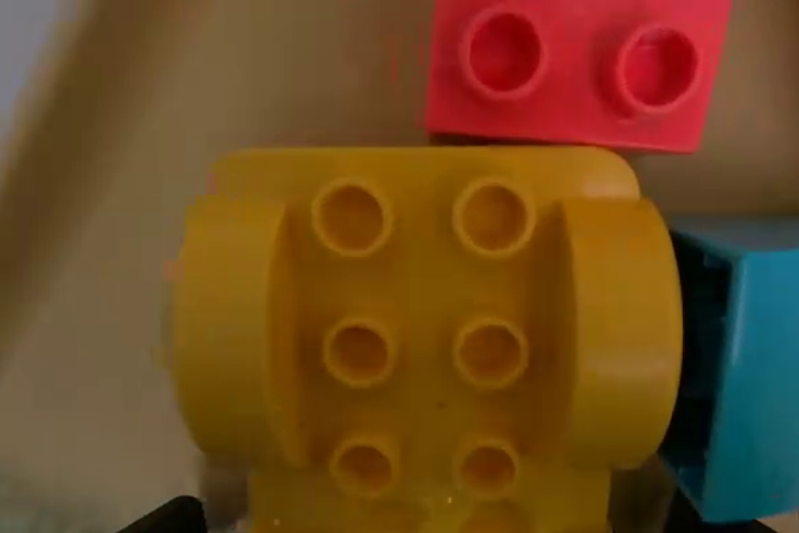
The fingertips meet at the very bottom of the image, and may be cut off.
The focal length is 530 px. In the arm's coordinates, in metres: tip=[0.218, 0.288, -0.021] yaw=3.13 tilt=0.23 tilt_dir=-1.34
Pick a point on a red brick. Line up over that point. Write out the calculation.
Red brick: at (579, 69)
Spot straight below the gripper: (437, 521)
Gap right in the picture ≈ 0.017 m
Gap up in the picture ≈ 0.070 m
Picture right, in the arm's axes = (cos(yaw), sin(yaw)) = (cos(3.13), sin(3.13)) = (-1.000, 0.012)
Picture up, in the arm's axes = (-sin(yaw), cos(yaw)) = (-0.012, -1.000)
Move = gap right * picture right + gap up * picture up = 0.017 * (-1.000, 0.012) + 0.070 * (-0.012, -1.000) = (-0.018, -0.070) m
Goal = tip + move = (0.218, 0.288) + (-0.018, -0.070) = (0.200, 0.218) m
Length of the move = sqrt((-0.018)^2 + (-0.070)^2) = 0.072 m
Already lined up (within 0.02 m)? 0.072 >= 0.02, so no
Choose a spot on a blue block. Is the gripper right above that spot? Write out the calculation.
Blue block: at (782, 367)
Spot straight below the gripper: (437, 521)
Gap right in the picture ≈ 0.042 m
Gap up in the picture ≈ 0.037 m
Picture right, in the arm's axes = (cos(yaw), sin(yaw)) = (cos(3.13), sin(3.13)) = (-1.000, 0.012)
Picture up, in the arm's axes = (-sin(yaw), cos(yaw)) = (-0.012, -1.000)
Move = gap right * picture right + gap up * picture up = 0.042 * (-1.000, 0.012) + 0.037 * (-0.012, -1.000) = (-0.042, -0.036) m
Goal = tip + move = (0.218, 0.288) + (-0.042, -0.036) = (0.176, 0.252) m
Length of the move = sqrt((-0.042)^2 + (-0.036)^2) = 0.055 m
Lined up (within 0.02 m)? 0.055 >= 0.02, so no
